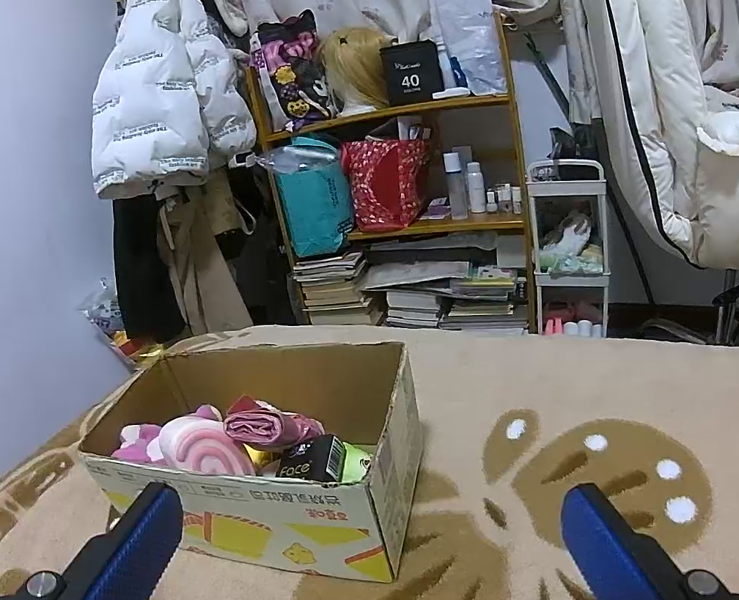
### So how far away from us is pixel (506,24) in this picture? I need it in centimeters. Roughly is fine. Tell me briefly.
Measured from the camera, pixel (506,24) is 99 cm away.

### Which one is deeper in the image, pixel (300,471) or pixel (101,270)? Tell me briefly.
Comparing how far pixel (101,270) and pixel (300,471) are from the camera, the farther is pixel (101,270).

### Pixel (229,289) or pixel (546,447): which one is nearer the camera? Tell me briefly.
Of pixel (229,289) and pixel (546,447), the lower depth value goes to pixel (546,447).

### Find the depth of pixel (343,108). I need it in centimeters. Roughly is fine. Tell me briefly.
Pixel (343,108) lies at roughly 120 cm from the camera.

